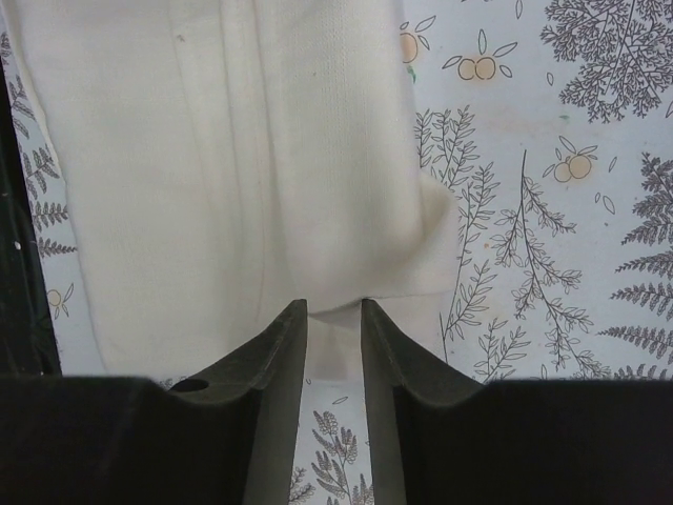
<question>How long would a straight line from the spot at pixel [106, 216] to the spot at pixel [94, 120] be in mm? Digits only.</question>
<answer>45</answer>
<question>please estimate depth for the spot at pixel [233, 324]
Report lengths in mm. Digits only.</question>
<answer>205</answer>
<question>Give me the depth of the spot at pixel [94, 120]. Report lengths in mm. Digits only.</question>
<answer>191</answer>
<question>If you measured straight from the spot at pixel [233, 324] to the spot at pixel [160, 43] with a ruler, what would you get in mm? Digits only.</question>
<answer>136</answer>
<question>From the camera, how far is the spot at pixel [324, 329] in mm? Digits only.</question>
<answer>195</answer>
<question>Tell me the distance from the camera to the spot at pixel [160, 43]. Report lengths in mm. Digits only.</question>
<answer>188</answer>
<question>What's the depth of the spot at pixel [106, 216] in this frame in mm? Digits only.</question>
<answer>201</answer>
